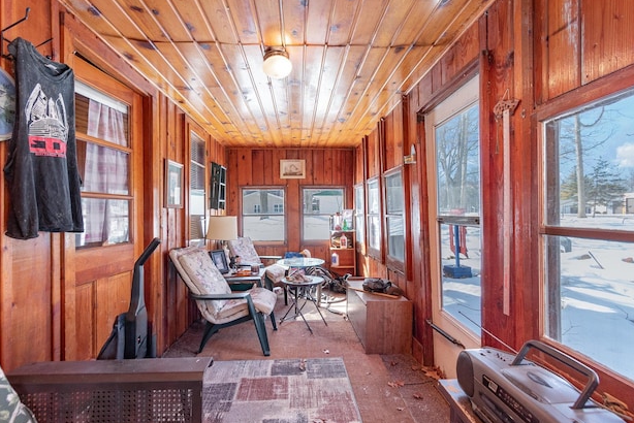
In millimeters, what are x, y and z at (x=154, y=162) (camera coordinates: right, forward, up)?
(-1460, 2635, 440)

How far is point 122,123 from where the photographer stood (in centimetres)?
238

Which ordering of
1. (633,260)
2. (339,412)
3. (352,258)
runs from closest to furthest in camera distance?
(633,260), (339,412), (352,258)

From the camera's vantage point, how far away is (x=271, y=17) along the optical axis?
1710 mm

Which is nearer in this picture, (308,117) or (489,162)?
(489,162)

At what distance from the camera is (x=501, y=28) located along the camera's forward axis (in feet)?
5.27

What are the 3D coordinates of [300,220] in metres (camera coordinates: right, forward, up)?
(-0.30, 5.50, -0.16)

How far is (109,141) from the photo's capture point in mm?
2207

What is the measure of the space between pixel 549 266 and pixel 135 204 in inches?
113

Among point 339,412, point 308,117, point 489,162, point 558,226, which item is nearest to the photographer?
point 558,226

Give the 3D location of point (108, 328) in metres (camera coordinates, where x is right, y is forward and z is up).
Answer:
(-1.54, 2.18, -0.87)

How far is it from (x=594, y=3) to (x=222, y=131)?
13.1 ft

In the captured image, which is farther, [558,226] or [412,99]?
[412,99]

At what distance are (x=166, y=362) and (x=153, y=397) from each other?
5.7 inches

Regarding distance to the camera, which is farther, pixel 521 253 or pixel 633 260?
pixel 521 253

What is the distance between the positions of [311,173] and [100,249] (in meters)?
3.81

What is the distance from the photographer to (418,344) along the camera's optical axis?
2.76 meters

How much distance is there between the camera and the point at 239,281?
3595mm

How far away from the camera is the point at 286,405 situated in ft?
6.83

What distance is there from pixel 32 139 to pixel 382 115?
127 inches

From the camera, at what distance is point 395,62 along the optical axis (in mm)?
2315

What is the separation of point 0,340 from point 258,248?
4.21 m

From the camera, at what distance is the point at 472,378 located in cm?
115
